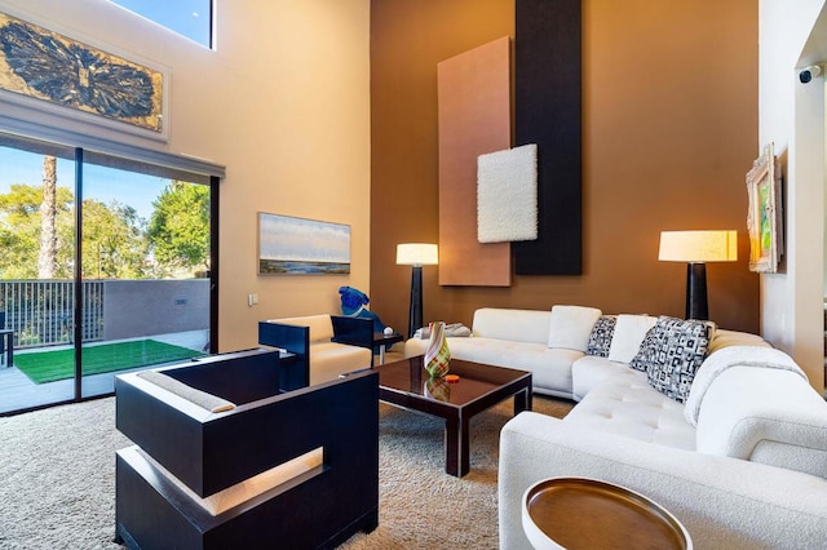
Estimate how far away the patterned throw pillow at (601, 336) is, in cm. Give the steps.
Opposite edges: (606, 315), (596, 356)
Actual size ≈ 38.5 cm
Size in pixels = √((606 − 596)² + (356 − 315)²) = 42 px
Focal length ≈ 390 px
Distance from the camera = focal length × actual size / size in pixels = 390 × 38.5 / 42 = 357.5 cm
